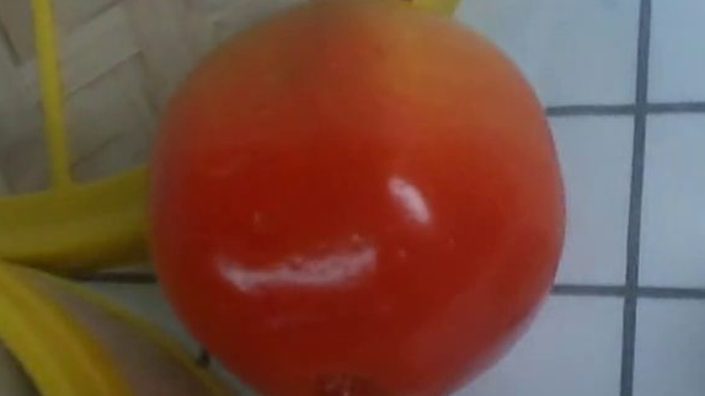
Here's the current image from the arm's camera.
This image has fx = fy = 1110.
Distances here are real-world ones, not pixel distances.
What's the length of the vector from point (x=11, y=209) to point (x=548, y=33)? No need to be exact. approximately 13 centimeters
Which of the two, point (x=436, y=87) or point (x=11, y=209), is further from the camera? point (x=11, y=209)
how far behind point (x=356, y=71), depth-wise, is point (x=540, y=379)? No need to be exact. approximately 4 centimeters
